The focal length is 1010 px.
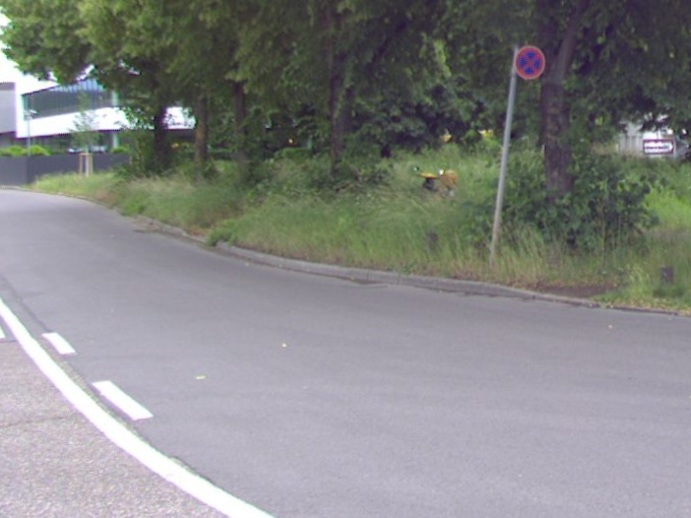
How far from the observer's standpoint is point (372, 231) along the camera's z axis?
1648cm

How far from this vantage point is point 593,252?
13128mm

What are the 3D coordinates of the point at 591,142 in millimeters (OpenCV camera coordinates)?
(3496, -1590, 14179)

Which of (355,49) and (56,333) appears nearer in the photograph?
(56,333)

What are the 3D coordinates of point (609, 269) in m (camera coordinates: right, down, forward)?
(3.36, 0.17, 12.78)

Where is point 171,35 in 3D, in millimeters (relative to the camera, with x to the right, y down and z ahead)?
(-4139, -5341, 25910)

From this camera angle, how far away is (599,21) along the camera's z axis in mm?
13395

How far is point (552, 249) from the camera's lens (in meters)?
13.6

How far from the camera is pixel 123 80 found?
43.5 metres

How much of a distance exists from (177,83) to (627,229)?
23.5 m

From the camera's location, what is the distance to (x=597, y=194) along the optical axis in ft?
46.5

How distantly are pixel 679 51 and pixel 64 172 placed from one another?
56073 mm

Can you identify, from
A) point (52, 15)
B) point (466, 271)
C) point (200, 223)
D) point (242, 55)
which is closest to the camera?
point (466, 271)

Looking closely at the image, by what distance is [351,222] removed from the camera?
58.9ft

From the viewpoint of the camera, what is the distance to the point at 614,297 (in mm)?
11327

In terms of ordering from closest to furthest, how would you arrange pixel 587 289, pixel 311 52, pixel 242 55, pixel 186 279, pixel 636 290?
pixel 636 290 → pixel 587 289 → pixel 186 279 → pixel 311 52 → pixel 242 55

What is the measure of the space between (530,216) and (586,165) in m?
1.25

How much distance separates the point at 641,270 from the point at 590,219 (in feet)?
4.44

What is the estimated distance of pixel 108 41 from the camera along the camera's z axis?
29.3 metres

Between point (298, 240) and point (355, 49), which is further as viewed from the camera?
point (355, 49)

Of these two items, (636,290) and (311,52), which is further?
(311,52)

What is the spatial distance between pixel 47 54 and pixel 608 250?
101 ft

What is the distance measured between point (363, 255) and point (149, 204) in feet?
67.2
